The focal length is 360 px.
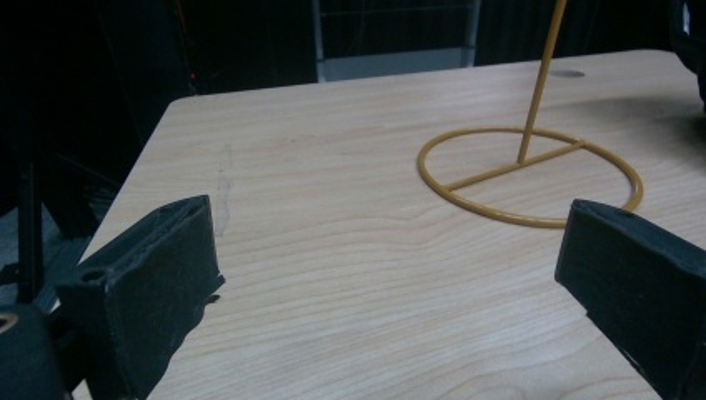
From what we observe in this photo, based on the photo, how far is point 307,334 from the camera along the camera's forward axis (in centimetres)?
16.5

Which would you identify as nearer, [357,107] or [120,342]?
[120,342]

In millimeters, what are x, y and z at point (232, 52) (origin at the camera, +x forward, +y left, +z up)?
(1753, 589, 720)

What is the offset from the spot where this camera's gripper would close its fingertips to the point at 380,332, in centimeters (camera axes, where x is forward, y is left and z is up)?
(5.0, -0.3, -5.2)

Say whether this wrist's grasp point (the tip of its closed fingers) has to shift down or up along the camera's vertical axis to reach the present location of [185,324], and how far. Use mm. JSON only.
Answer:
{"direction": "down", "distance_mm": 18}

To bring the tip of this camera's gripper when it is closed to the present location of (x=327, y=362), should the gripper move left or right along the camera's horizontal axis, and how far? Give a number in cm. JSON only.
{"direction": "left", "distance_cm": 2.1}

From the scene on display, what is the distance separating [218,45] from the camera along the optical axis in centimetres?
179.2

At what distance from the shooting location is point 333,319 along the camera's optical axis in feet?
0.562

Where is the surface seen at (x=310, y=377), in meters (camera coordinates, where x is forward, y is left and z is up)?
(0.146, 0.017, -0.072)

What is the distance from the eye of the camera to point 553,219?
0.224 m

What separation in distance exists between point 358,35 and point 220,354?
196.4cm

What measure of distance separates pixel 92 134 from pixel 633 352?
156.7 cm

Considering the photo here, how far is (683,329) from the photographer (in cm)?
6.2

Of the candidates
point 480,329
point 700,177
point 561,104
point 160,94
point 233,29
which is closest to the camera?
point 480,329

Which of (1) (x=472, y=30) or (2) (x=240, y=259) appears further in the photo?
(1) (x=472, y=30)

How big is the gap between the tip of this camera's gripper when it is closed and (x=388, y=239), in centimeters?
10.9

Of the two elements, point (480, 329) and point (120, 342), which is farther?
point (480, 329)

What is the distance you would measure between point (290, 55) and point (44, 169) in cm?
104.3

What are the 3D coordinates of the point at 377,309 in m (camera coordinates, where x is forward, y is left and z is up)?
(0.175, -0.012, -0.053)

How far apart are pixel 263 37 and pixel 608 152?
62.72 inches

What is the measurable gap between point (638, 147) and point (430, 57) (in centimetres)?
165.3

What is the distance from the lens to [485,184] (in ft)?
0.881

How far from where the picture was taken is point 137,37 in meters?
1.197

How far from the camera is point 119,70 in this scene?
1217 mm

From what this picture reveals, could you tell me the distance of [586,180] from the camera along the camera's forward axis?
267 millimetres

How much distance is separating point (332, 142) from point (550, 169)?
0.622 feet

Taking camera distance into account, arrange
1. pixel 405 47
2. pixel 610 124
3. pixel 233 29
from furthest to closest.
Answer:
pixel 405 47 > pixel 233 29 > pixel 610 124
